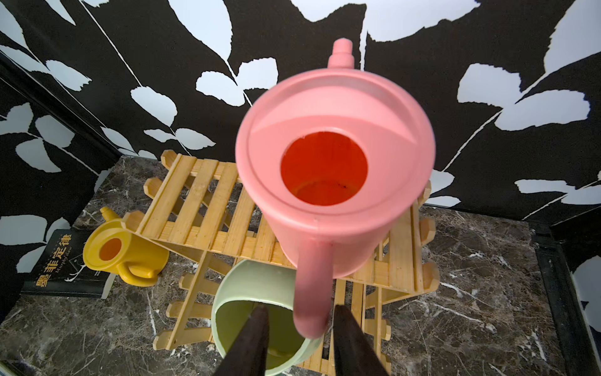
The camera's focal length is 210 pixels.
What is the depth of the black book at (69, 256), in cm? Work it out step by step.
Real size ≈ 15.7 cm
Edges: (67, 296), (72, 229)
Apparent size = sqrt((72 - 67)^2 + (296 - 229)^2) = 67 px
Depth = focal length * real size / apparent size = 210 * 15.7 / 67 = 49.2 cm
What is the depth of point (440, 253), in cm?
44.9
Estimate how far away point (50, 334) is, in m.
0.450
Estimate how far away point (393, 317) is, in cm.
40.5
